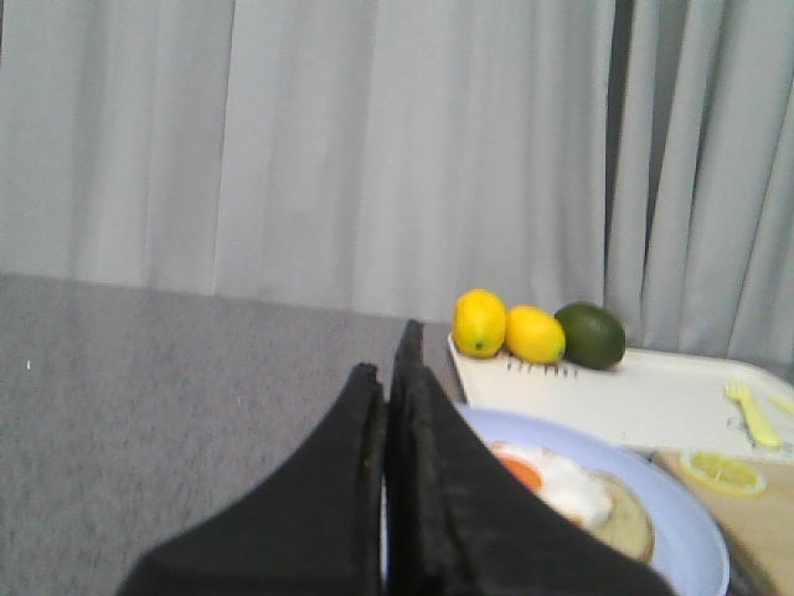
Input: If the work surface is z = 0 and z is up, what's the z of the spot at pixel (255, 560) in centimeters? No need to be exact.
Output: 18cm
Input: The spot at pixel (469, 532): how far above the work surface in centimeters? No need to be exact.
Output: 18cm
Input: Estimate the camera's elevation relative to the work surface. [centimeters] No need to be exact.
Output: 21cm
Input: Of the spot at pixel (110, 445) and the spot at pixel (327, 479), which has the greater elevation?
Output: The spot at pixel (327, 479)
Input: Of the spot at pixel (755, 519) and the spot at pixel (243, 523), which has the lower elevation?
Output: The spot at pixel (755, 519)
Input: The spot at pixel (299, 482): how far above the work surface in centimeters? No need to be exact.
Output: 17cm
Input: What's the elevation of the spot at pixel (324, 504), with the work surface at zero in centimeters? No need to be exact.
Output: 17cm
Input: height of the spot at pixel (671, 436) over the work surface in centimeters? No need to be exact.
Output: 0cm
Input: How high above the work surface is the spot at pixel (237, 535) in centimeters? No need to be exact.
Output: 17cm
